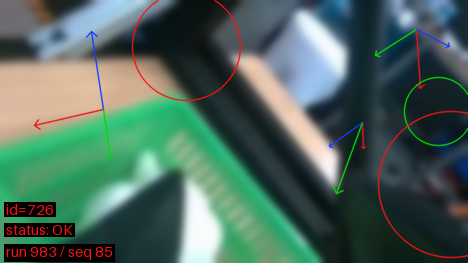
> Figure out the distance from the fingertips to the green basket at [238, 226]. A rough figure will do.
101 mm
